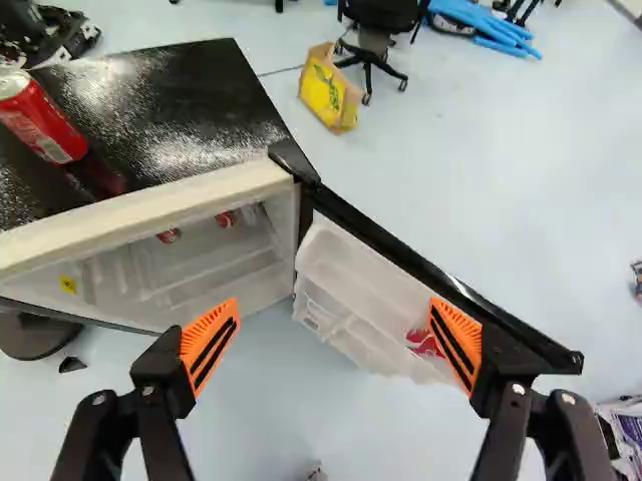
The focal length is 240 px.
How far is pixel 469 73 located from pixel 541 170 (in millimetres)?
1149

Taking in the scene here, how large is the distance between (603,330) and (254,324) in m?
1.813

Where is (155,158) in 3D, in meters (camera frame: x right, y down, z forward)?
(-0.256, -0.137, 0.349)

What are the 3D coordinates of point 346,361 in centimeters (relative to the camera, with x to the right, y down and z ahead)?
(7.0, 46.1, 100.2)

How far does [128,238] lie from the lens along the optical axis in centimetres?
31.2

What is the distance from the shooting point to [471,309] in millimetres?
341

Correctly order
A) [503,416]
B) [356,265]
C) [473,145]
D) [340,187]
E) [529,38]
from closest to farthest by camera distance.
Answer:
[503,416] → [356,265] → [340,187] → [473,145] → [529,38]

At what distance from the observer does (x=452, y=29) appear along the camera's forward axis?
7.732ft

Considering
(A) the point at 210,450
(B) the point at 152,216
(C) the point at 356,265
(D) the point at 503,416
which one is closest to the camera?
(D) the point at 503,416

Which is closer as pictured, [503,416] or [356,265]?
[503,416]

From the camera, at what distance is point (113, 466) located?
0.092 metres

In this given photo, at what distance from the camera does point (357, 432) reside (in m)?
0.906

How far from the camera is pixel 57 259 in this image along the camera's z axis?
0.934 ft

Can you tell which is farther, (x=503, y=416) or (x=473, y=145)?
(x=473, y=145)

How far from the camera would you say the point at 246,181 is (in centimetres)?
35.4

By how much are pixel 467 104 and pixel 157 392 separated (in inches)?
99.10

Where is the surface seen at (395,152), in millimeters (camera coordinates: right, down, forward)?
(432, -649, 1570)

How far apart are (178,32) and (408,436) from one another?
2900 mm

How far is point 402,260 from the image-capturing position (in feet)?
1.161

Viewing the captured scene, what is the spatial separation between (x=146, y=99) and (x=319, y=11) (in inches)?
105.77

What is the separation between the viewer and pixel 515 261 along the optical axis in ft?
4.399

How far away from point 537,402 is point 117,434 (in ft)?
0.616

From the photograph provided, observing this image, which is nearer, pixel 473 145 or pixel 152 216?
pixel 152 216
